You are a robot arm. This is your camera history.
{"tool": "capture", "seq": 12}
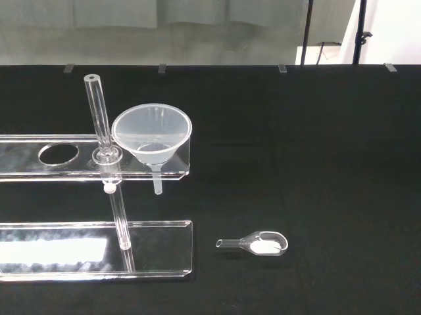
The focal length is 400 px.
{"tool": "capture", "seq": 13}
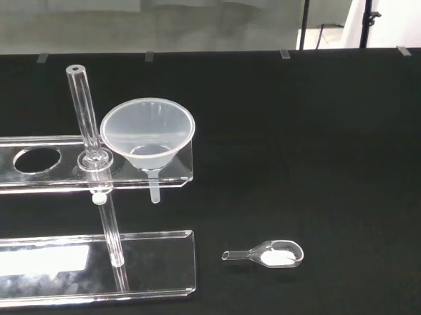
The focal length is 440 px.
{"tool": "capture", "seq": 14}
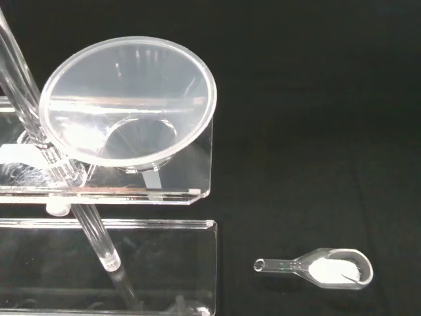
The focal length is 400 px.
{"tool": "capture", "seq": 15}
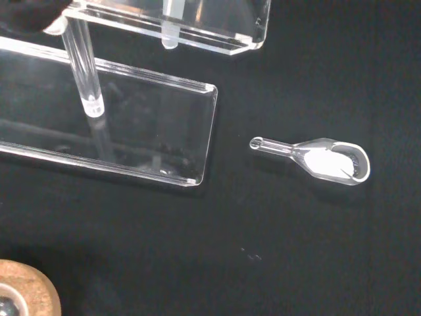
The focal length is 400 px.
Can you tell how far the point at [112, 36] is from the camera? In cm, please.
37.1
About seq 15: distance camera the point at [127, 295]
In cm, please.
30.0
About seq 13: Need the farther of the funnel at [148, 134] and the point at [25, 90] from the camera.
point at [25, 90]
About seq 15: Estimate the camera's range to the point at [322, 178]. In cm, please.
35.0
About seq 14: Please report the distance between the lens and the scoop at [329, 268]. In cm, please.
37.3
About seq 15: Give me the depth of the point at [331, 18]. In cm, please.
42.0
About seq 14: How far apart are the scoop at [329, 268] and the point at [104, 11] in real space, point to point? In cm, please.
53.1
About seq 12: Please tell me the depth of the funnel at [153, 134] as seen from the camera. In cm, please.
50.1
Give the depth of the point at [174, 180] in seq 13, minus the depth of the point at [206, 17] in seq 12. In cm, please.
-91.0
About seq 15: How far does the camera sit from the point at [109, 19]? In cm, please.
16.8
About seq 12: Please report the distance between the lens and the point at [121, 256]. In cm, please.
59.1
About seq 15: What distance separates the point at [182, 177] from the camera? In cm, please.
33.7
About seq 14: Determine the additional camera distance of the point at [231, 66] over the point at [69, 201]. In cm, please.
34.5
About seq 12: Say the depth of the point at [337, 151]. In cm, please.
79.1
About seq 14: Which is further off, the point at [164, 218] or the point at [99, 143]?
point at [164, 218]
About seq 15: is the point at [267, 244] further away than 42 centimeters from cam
No
